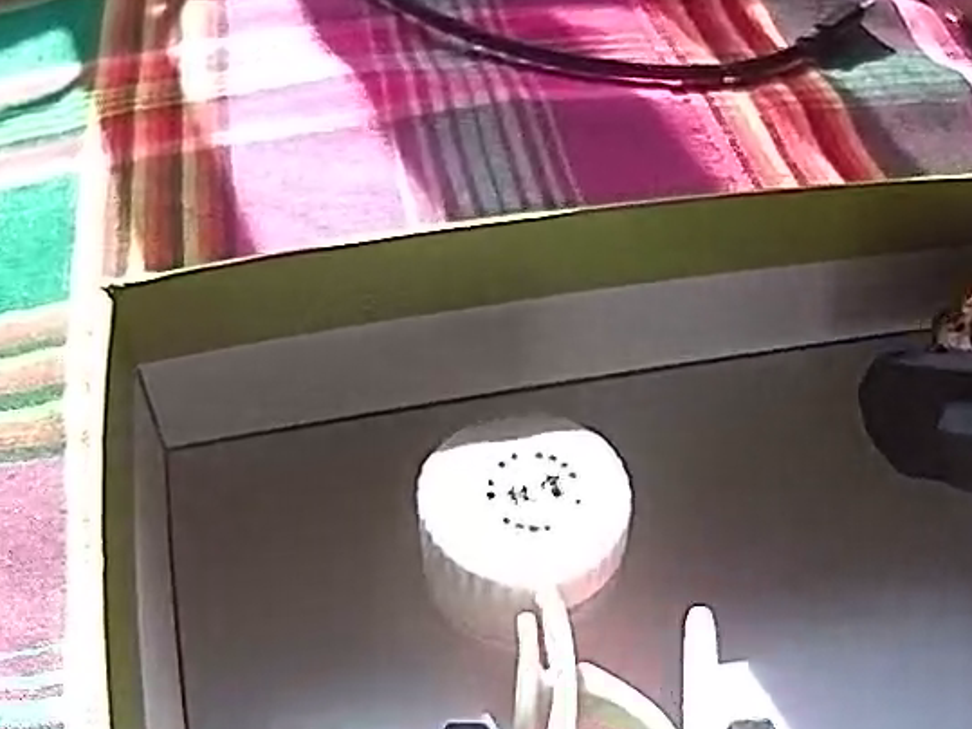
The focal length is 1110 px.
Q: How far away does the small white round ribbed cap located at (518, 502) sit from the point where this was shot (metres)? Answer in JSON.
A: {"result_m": 0.138}
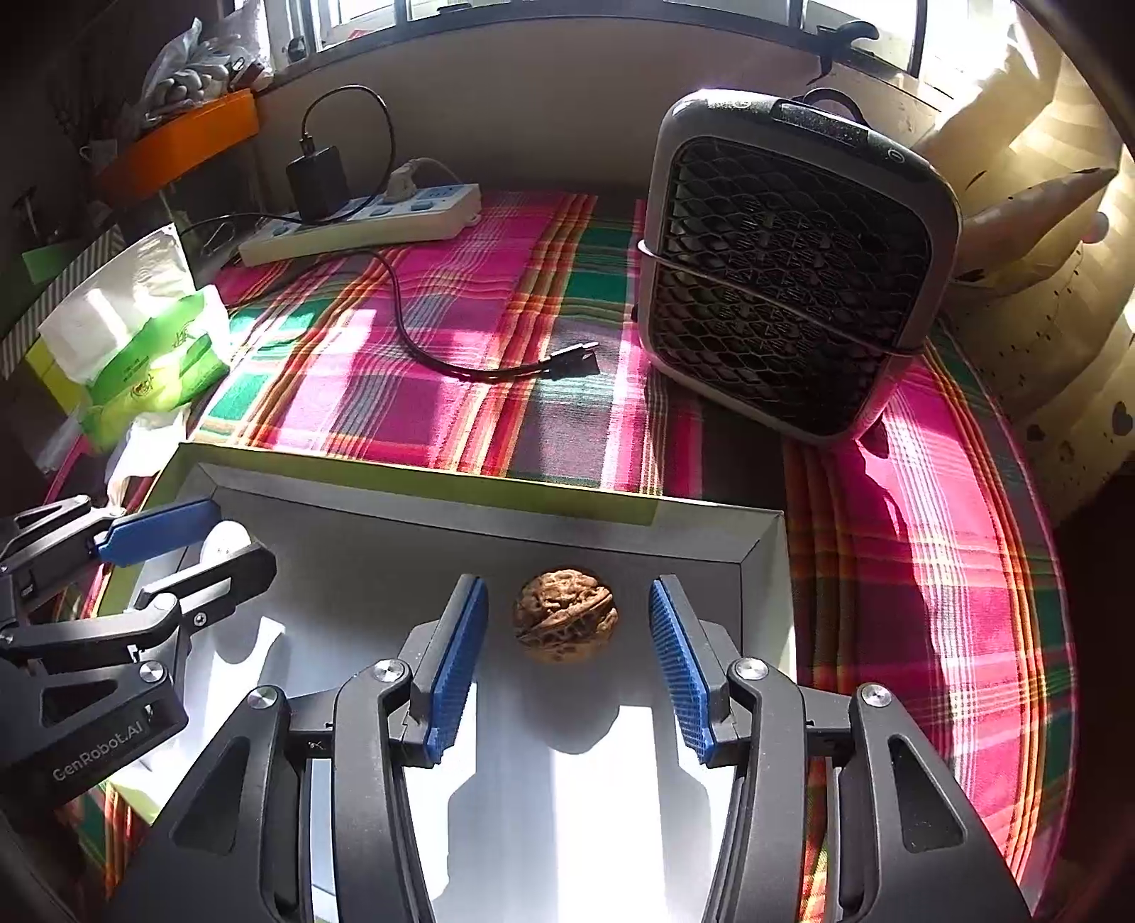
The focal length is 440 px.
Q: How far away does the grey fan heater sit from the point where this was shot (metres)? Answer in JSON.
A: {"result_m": 0.115}
